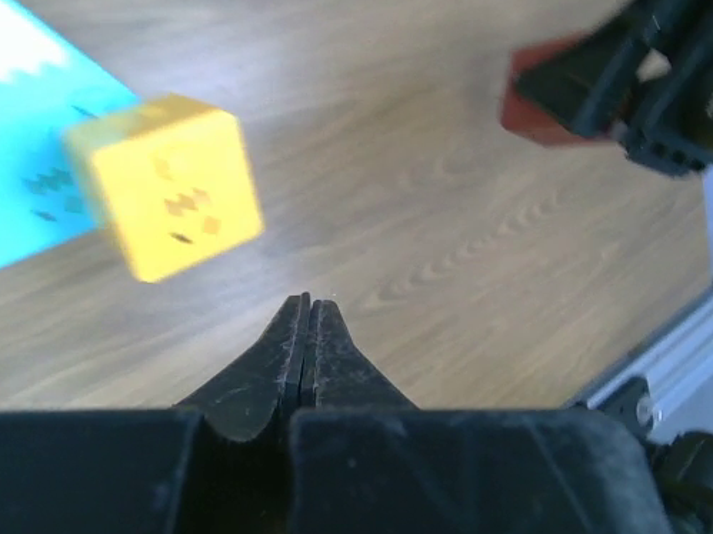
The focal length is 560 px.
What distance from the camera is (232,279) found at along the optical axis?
338mm

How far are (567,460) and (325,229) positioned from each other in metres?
0.34

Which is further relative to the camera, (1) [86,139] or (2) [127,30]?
(2) [127,30]

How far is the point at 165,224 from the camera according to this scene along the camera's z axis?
8.81 inches

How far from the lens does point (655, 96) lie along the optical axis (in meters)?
0.27

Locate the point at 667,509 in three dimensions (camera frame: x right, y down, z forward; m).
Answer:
(0.250, 0.195, 0.463)

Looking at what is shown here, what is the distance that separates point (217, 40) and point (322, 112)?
7.9 cm

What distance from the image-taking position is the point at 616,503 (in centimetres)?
3.2

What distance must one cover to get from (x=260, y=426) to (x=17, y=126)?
22.6 centimetres

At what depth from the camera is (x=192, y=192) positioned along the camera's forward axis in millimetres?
226

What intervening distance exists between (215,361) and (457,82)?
0.880ft

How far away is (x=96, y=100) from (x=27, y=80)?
28 mm

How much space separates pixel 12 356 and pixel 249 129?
7.03 inches

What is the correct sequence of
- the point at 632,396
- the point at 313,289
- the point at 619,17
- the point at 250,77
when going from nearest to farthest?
the point at 619,17 → the point at 250,77 → the point at 313,289 → the point at 632,396

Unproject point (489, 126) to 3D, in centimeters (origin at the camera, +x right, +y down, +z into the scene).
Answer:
(10.5, -11.2, 44.4)

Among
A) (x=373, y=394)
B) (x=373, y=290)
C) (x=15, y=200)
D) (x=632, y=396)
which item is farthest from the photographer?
(x=632, y=396)

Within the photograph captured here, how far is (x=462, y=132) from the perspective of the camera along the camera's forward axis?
428 mm

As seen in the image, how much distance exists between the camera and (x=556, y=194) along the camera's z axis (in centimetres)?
49.9

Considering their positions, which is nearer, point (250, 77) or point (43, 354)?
point (43, 354)

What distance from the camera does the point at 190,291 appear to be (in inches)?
12.79

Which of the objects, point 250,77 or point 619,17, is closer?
point 619,17

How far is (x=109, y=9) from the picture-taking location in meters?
0.28

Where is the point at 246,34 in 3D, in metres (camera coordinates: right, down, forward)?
(-0.065, -0.138, 0.324)
